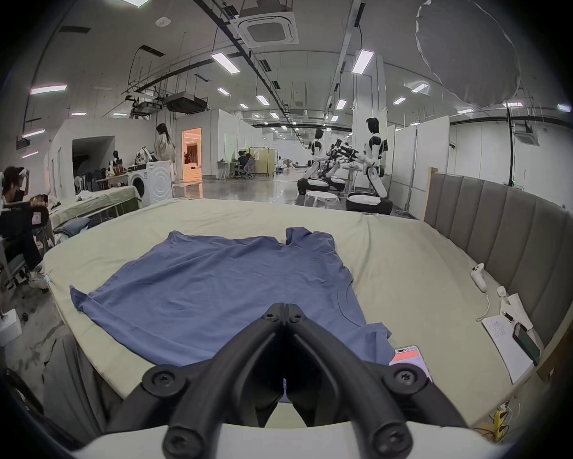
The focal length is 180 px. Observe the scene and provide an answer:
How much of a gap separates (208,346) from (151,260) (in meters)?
0.346

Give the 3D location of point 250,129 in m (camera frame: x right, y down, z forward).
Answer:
(-1.764, -4.943, 7.752)

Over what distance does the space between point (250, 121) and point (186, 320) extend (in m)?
9.476

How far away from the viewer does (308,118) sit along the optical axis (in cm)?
768.3

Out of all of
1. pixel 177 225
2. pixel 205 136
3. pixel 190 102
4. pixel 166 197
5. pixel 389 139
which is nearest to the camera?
pixel 177 225

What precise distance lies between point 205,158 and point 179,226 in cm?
752.8

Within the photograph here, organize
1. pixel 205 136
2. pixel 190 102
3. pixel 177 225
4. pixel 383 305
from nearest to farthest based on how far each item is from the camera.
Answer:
pixel 383 305 < pixel 177 225 < pixel 190 102 < pixel 205 136

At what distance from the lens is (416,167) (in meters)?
2.553

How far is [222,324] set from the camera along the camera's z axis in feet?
0.855

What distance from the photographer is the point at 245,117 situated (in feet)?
25.184

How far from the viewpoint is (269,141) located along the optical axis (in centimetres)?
795.0

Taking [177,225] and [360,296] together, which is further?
[177,225]

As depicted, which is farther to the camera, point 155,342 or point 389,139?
point 389,139

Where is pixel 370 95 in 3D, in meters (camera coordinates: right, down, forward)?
(2.928, -4.614, 4.482)

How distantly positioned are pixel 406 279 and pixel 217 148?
7849 millimetres

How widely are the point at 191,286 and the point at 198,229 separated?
1.220ft

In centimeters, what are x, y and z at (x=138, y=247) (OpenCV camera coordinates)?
(-52.0, 6.3, 47.2)

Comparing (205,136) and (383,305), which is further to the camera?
(205,136)

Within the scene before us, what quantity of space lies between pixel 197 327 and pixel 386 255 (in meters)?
0.578

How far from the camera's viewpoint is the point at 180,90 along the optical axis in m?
5.282

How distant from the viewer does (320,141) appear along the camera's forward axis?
360.6 cm

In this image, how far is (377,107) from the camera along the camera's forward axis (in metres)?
4.599

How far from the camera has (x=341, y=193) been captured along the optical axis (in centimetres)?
478.4
